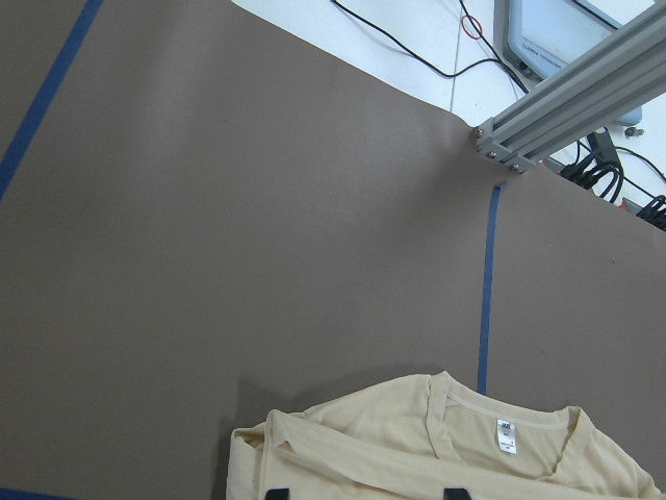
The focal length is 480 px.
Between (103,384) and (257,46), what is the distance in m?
0.300

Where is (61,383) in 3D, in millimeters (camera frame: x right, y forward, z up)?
(-163, 290, -79)

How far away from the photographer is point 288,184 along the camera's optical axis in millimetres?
398

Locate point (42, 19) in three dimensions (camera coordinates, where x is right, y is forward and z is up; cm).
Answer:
(-20.9, 34.6, 16.8)

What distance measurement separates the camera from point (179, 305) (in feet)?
1.092

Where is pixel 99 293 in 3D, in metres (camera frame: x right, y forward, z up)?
(-0.151, 0.313, -0.026)

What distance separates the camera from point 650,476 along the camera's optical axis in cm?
48.6

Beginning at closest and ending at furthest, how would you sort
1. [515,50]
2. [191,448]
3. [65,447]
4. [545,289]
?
1. [65,447]
2. [191,448]
3. [545,289]
4. [515,50]

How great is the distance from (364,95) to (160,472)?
35.7cm

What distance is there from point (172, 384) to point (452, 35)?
634 millimetres

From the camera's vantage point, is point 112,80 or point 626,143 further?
point 626,143

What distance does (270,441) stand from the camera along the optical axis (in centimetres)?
33.0

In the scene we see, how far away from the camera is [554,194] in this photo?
54.9 cm

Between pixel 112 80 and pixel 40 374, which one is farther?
pixel 112 80

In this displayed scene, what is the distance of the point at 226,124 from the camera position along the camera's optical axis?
38.9 centimetres

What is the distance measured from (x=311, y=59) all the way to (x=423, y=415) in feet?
1.072

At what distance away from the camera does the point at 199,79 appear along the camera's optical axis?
38.9 cm

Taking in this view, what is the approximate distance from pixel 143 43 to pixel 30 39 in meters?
0.076

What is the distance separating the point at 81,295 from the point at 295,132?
211 mm

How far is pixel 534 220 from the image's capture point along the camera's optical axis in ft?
1.711

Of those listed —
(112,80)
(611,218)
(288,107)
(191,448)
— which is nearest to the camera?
(191,448)

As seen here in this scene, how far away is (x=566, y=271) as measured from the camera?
20.52 inches

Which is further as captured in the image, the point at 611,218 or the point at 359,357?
the point at 611,218
